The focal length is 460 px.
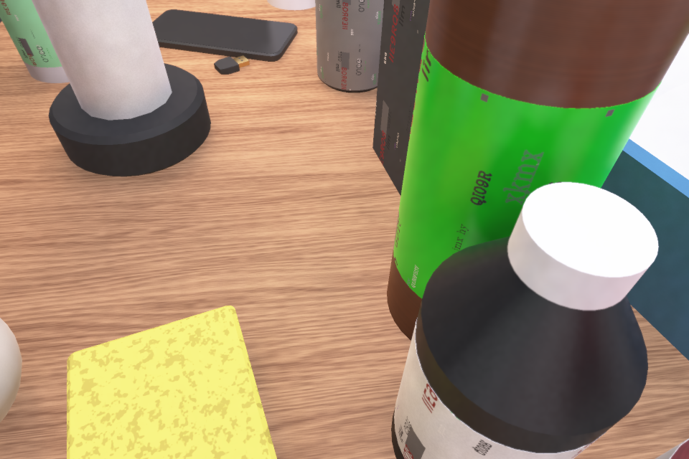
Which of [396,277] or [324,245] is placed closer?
[396,277]

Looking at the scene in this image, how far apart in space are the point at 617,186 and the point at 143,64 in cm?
29.6

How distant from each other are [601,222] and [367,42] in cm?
30.7

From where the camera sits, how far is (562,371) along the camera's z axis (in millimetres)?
115

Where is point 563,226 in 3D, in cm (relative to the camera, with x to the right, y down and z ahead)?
(5.1, -0.1, 10.8)

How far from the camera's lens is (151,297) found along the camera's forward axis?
0.262m

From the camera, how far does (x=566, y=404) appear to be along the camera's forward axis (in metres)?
0.117

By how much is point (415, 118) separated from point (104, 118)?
0.242 metres

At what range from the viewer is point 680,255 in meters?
0.228

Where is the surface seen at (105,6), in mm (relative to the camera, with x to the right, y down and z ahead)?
(-138, -129, 268)

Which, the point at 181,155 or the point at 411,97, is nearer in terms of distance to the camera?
the point at 411,97

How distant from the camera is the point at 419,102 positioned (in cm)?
16.6

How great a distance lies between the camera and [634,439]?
21.4 cm

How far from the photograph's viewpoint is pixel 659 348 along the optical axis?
24.6cm

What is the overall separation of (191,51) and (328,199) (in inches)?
9.85

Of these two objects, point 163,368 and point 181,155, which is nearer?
point 163,368

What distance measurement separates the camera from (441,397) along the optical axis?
0.451ft

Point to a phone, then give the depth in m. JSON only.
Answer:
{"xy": [224, 34], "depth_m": 0.465}
